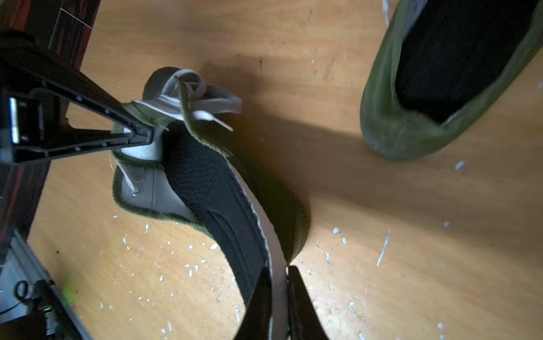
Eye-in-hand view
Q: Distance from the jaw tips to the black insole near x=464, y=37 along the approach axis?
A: 4.1 inches
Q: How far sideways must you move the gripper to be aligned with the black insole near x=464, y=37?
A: 5.5 inches to the right
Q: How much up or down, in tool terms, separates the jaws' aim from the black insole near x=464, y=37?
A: 4.2 inches up
